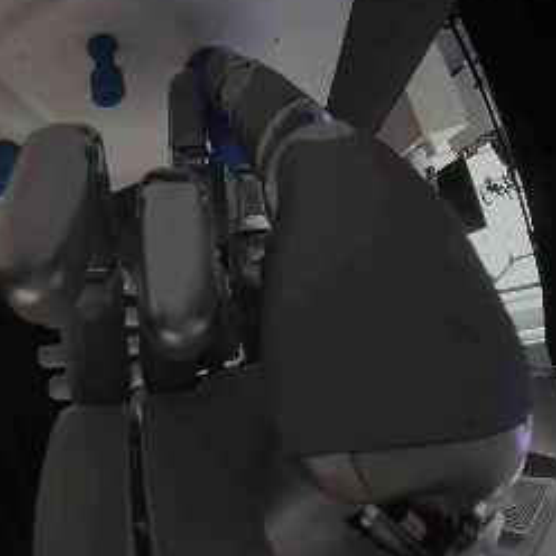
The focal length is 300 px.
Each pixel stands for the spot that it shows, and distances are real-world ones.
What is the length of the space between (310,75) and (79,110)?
140 mm

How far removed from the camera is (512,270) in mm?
3129

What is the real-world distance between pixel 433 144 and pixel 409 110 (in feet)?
0.73

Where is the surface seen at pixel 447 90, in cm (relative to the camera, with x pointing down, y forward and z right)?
(-85.9, 149.2, 103.6)

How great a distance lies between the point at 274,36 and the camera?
130mm

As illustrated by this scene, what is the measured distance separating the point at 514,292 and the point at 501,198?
987 mm

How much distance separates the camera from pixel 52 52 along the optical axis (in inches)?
3.31

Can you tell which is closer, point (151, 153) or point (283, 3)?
point (283, 3)

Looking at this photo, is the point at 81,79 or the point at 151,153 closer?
the point at 81,79

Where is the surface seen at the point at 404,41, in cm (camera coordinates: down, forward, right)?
(-13.2, 17.6, 9.2)

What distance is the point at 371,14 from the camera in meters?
0.14

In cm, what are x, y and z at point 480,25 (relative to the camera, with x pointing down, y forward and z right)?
(-77.4, 86.7, 84.2)

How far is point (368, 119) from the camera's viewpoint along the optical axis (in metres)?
0.30

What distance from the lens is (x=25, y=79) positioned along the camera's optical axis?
0.295 feet

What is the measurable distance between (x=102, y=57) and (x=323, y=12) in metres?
0.11

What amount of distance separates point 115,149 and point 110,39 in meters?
0.09

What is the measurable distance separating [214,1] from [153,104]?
0.06 m

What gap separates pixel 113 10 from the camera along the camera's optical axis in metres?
0.08

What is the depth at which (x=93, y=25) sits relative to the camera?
82 millimetres

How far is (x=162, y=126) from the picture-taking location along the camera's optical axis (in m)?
0.17
